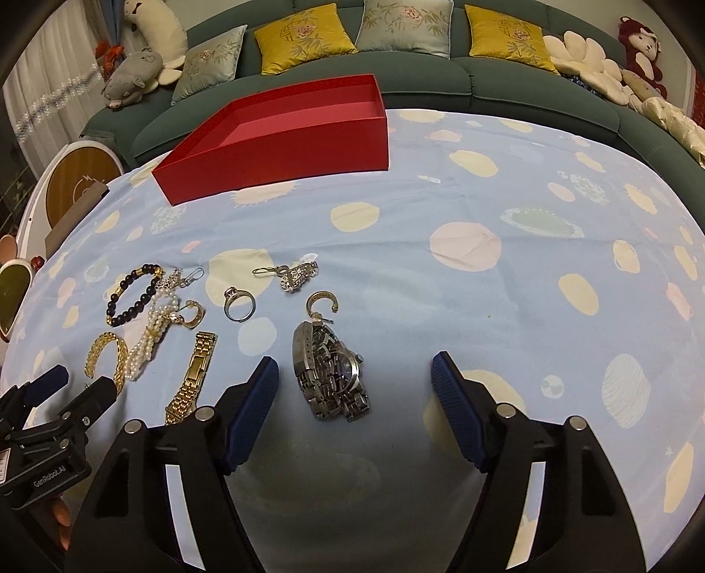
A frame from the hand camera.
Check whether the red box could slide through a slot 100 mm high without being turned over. Yes.
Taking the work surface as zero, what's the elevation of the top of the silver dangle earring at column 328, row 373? The top of the silver dangle earring at column 328, row 373 is 16 mm above the work surface.
